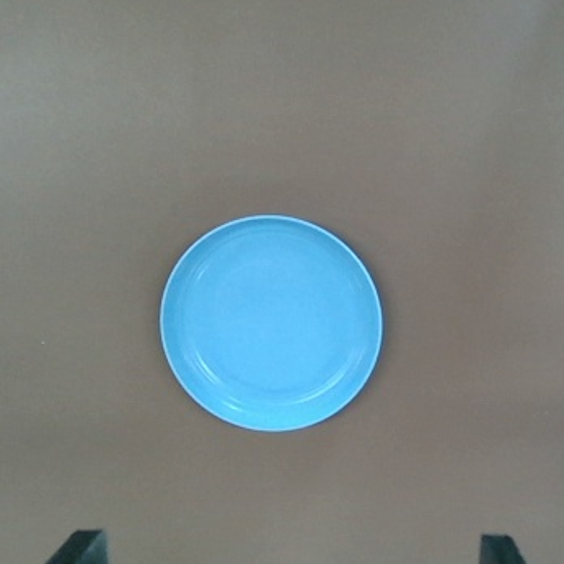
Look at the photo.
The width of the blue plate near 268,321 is 0.200 metres.
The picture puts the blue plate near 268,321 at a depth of 0.584 metres.
